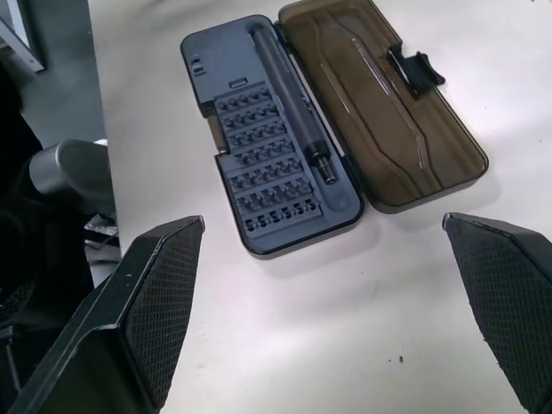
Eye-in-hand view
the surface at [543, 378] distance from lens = 65 mm.
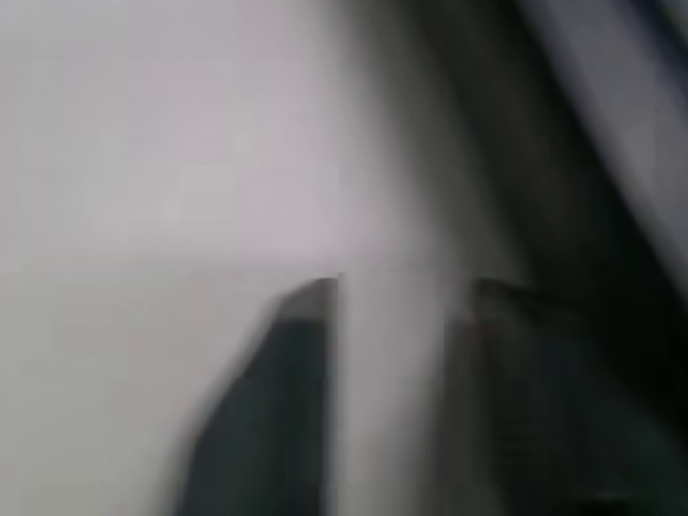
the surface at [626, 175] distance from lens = 75 mm.
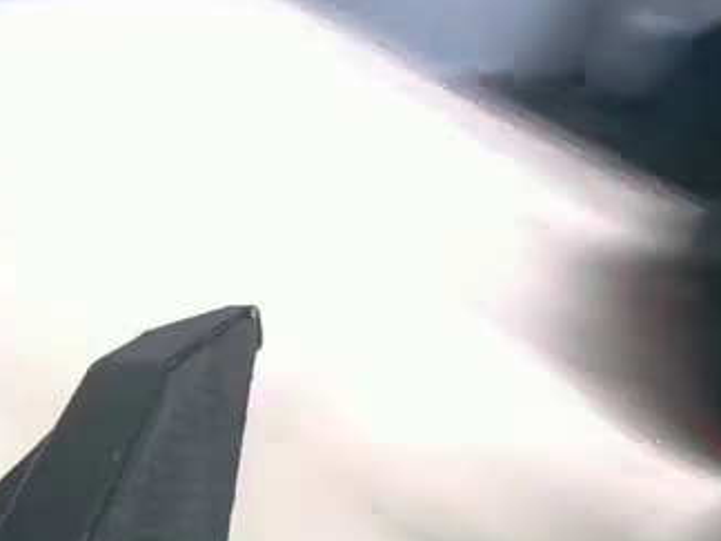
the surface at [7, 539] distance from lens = 64 mm.
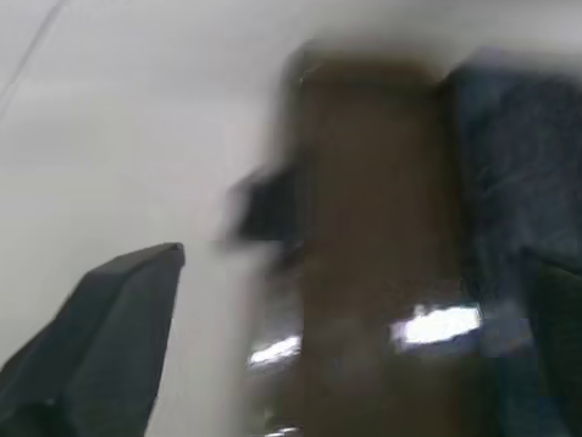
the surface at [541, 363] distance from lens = 88 mm.
